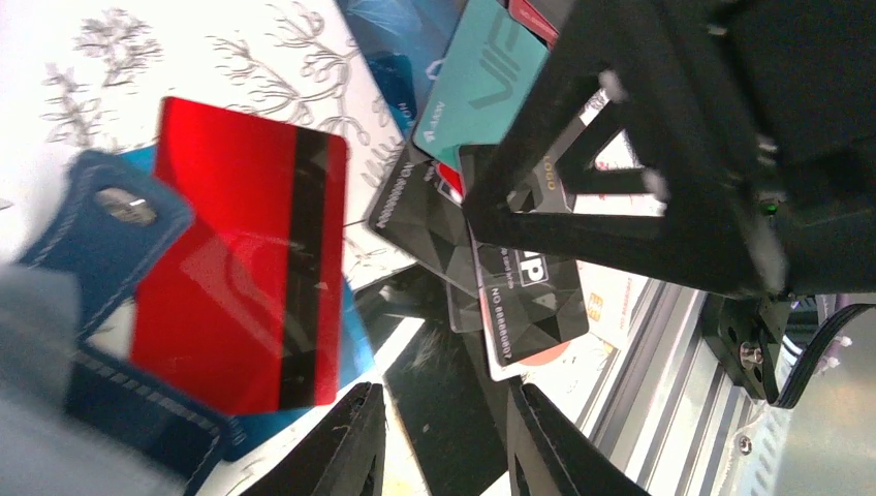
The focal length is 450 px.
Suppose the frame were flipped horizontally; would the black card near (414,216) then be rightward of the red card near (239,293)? no
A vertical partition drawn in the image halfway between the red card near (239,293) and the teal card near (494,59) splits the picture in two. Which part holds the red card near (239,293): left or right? left
